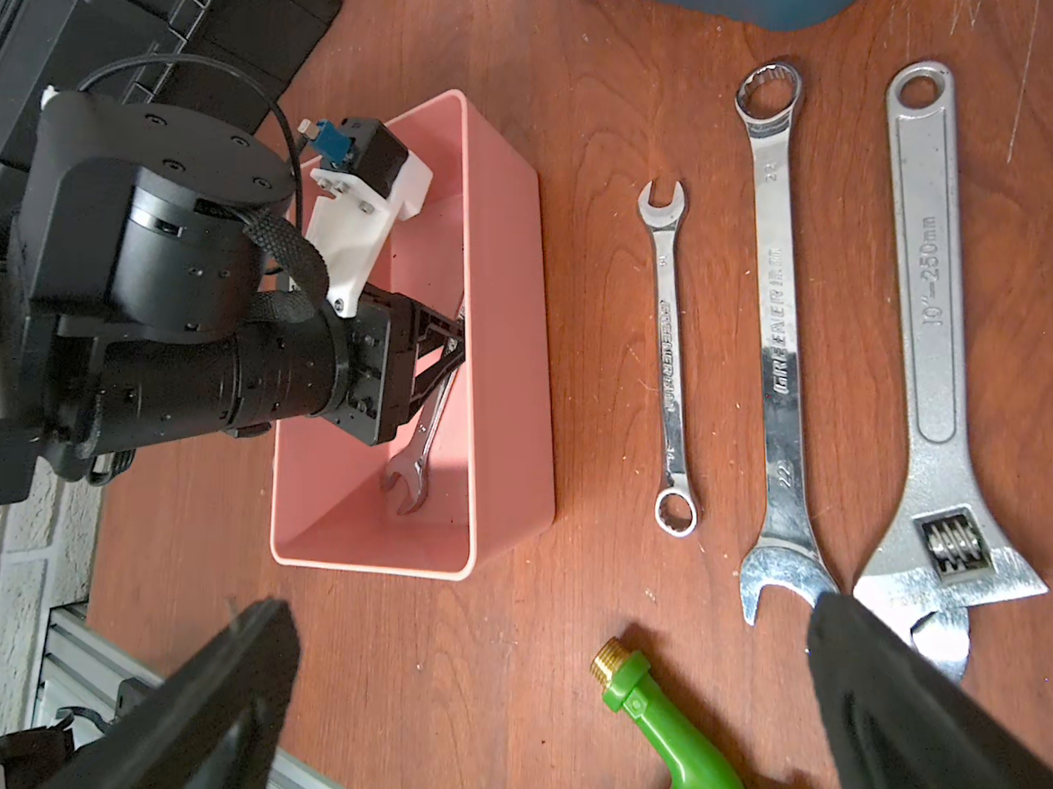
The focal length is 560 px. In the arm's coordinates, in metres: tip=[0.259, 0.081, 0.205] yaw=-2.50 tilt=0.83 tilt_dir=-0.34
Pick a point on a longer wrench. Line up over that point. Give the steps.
Longer wrench: at (785, 557)
Where the gripper would land: (783, 512)
Offset right in the image ≈ 0.000 m
Offset up in the image ≈ -0.019 m
Image right, in the arm's axes = (cos(yaw), sin(yaw)) = (cos(-2.50), sin(-2.50)) = (-0.801, -0.598)
Image up, in the arm's axes = (-sin(yaw), cos(yaw)) = (0.598, -0.801)
Move = offset right × image right + offset up × image up = 0.000 × (-0.801, -0.598) + (-0.019) × (0.598, -0.801) = (-0.011, 0.015) m
Goal = tip + move = (0.259, 0.081) + (-0.011, 0.015) = (0.248, 0.096) m
Distance to move = √((-0.011)² + 0.015²) = 0.019 m
Lined up before moving (within 0.02 m)? 0.019 < 0.02, so yes
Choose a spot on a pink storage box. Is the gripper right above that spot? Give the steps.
Pink storage box: at (469, 245)
Where the gripper would land: (783, 512)
Offset right in the image ≈ -0.126 m
Offset up in the image ≈ 0.118 m
Image right, in the arm's axes = (cos(yaw), sin(yaw)) = (cos(-2.50), sin(-2.50)) = (-0.801, -0.598)
Image up, in the arm's axes = (-sin(yaw), cos(yaw)) = (0.598, -0.801)
Move = offset right × image right + offset up × image up = -0.126 × (-0.801, -0.598) + 0.118 × (0.598, -0.801) = (0.171, -0.019) m
Goal = tip + move = (0.259, 0.081) + (0.171, -0.019) = (0.430, 0.062) m
Distance to move = √(0.171² + (-0.019)²) = 0.172 m
Lined up (within 0.02 m)? 0.172 ≥ 0.02, so no
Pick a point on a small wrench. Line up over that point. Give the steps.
Small wrench: at (663, 216)
Where the gripper would land: (783, 512)
Offset right in the image ≈ -0.055 m
Offset up in the image ≈ 0.143 m
Image right, in the arm's axes = (cos(yaw), sin(yaw)) = (cos(-2.50), sin(-2.50)) = (-0.801, -0.598)
Image up, in the arm's axes = (-sin(yaw), cos(yaw)) = (0.598, -0.801)
Move = offset right × image right + offset up × image up = -0.055 × (-0.801, -0.598) + 0.143 × (0.598, -0.801) = (0.130, -0.082) m
Goal = tip + move = (0.259, 0.081) + (0.130, -0.082) = (0.389, -0.001) m
Distance to move = √(0.130² + (-0.082)²) = 0.154 m
Lined up before moving (within 0.02 m)? 0.154 ≥ 0.02, so no
